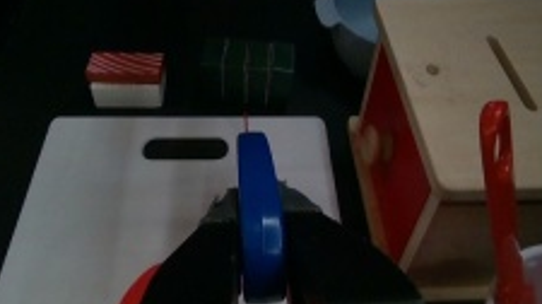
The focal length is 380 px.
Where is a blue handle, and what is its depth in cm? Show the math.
Position in the image: (261, 211)
Opposite edges: (242, 218), (280, 216)
Size in pixels = √((280 - 242)² + (218 - 216)²) = 38 px
Actual size ≈ 1.1 cm
Depth = focal length × actual size / size in pixels = 380 × 1.1 / 38 = 11.0 cm
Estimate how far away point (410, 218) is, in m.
0.267
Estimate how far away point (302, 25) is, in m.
0.506
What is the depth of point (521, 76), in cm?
25.3
